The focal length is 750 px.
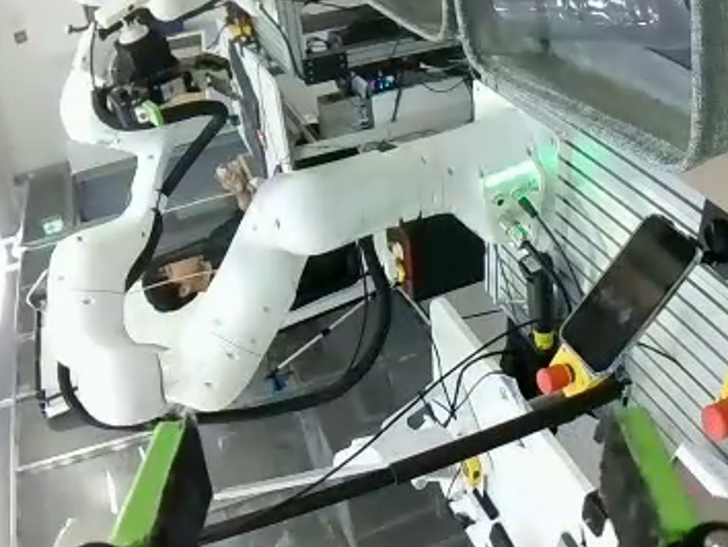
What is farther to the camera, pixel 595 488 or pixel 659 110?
pixel 595 488

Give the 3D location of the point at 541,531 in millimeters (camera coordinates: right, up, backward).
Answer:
(274, -404, -1088)

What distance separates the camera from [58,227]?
511.8 cm

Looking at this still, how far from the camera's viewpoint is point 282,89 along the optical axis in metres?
2.48

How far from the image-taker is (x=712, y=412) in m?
0.65

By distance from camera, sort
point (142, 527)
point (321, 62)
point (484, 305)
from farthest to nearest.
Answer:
point (321, 62)
point (484, 305)
point (142, 527)

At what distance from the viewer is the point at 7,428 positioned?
3449 mm

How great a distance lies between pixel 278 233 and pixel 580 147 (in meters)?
0.41

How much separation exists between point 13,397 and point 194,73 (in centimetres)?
326.5

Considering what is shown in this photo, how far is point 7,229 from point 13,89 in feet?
3.60

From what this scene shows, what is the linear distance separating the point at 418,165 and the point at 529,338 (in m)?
0.34

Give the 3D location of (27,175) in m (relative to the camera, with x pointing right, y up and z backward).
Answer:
(-2.689, 0.754, -5.492)

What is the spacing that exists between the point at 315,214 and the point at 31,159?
17.073ft

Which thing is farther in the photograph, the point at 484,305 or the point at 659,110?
the point at 484,305

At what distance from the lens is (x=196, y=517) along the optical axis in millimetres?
142

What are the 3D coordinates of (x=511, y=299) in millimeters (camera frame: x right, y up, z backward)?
(242, -43, -1207)

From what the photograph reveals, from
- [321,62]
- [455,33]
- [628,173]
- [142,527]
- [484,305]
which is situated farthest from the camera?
[321,62]

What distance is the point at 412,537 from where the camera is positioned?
3.17 m

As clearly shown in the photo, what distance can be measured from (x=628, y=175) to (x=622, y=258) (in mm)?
164

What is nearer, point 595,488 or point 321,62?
point 595,488

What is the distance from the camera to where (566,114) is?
525 mm

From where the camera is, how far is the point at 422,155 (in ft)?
3.31

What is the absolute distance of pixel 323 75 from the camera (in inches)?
93.01
